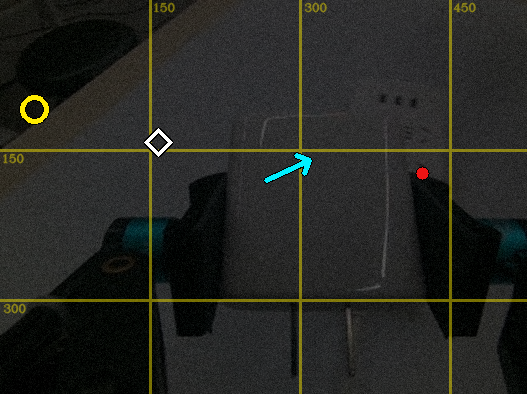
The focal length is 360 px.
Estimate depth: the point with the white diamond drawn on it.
37.0 cm
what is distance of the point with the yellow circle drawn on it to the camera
155.8 cm
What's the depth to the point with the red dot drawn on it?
27.6 cm
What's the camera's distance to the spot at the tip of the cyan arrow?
9.9 cm
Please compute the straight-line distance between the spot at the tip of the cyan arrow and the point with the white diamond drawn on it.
29.9 cm
